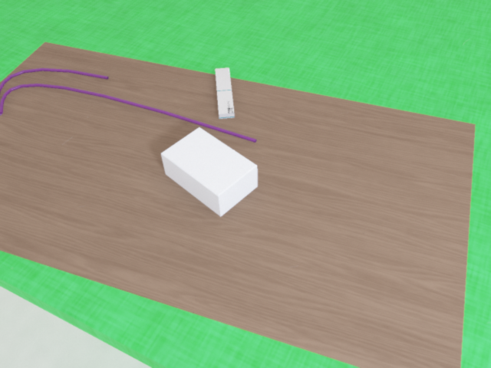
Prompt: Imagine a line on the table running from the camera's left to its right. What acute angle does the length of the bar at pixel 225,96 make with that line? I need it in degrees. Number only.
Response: 85

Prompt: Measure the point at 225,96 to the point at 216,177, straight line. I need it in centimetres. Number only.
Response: 16.1

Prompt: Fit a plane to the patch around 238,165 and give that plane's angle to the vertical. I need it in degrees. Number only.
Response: 90

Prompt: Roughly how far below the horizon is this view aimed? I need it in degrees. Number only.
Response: 49

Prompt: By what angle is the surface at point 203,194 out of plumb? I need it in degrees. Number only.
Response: 0

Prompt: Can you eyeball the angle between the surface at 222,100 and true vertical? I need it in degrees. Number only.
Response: 90

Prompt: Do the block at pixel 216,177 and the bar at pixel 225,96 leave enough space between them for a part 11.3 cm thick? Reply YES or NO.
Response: NO

